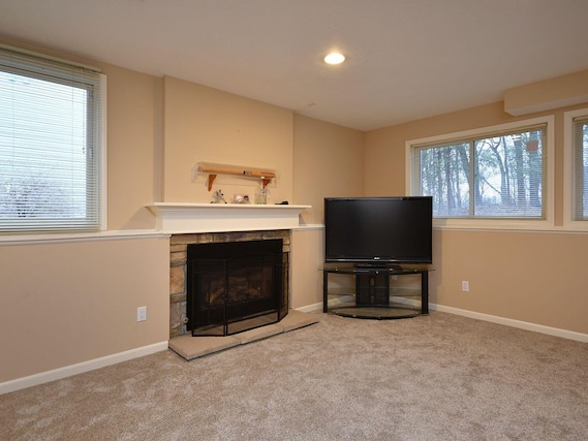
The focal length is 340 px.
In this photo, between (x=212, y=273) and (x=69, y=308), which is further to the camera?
(x=212, y=273)

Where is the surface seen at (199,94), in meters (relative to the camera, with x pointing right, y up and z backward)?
(-0.88, 1.19, -3.23)

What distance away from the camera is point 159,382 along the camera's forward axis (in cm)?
245

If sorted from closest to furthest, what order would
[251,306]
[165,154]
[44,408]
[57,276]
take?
[44,408]
[57,276]
[165,154]
[251,306]

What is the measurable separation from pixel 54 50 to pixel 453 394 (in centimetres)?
377

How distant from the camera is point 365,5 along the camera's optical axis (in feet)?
6.62

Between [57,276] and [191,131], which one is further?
[191,131]

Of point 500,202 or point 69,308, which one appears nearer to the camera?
point 69,308

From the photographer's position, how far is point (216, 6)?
6.74 ft

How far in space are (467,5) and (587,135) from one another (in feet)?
7.08

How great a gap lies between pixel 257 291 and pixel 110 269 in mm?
1500

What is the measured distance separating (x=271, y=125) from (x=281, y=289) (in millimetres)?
1838

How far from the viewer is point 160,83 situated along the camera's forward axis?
10.1ft

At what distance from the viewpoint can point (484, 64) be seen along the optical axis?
9.17 ft

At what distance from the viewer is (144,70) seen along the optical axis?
116 inches

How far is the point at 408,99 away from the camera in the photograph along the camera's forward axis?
3.66 m

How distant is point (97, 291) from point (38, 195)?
825mm

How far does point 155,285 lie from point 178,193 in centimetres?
83

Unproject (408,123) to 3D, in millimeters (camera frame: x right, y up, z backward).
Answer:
(1532, 1295, -4525)

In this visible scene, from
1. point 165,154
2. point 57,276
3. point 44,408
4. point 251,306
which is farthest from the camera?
point 251,306

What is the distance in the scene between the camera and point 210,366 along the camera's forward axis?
2683 mm

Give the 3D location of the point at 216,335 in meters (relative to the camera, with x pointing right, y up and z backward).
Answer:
(-0.71, -1.06, -3.16)

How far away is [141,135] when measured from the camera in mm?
2970
